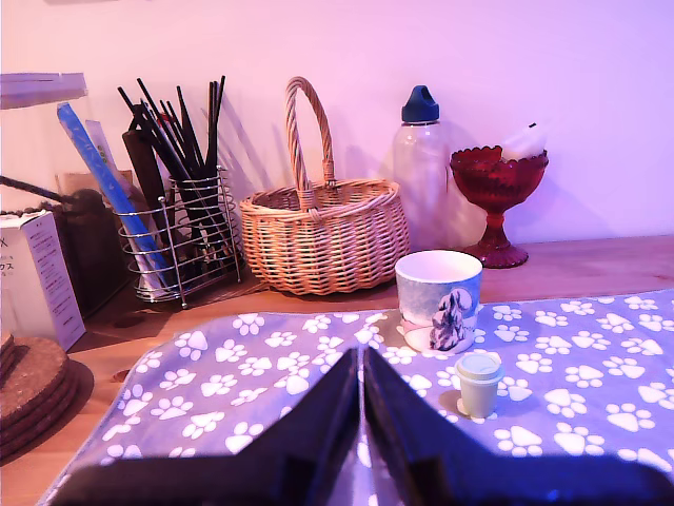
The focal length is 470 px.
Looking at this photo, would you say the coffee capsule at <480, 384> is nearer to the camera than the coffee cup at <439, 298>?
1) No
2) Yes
2) Yes
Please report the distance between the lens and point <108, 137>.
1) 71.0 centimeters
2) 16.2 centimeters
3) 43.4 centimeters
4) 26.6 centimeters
1) 71.0 centimeters
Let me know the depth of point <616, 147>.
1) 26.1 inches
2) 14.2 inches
1) 26.1 inches
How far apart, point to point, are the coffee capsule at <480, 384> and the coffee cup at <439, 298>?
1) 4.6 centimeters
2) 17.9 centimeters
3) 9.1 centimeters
3) 9.1 centimeters
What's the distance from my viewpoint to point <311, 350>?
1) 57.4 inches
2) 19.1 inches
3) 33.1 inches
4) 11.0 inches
2) 19.1 inches
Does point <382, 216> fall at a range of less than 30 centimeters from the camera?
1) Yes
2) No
2) No
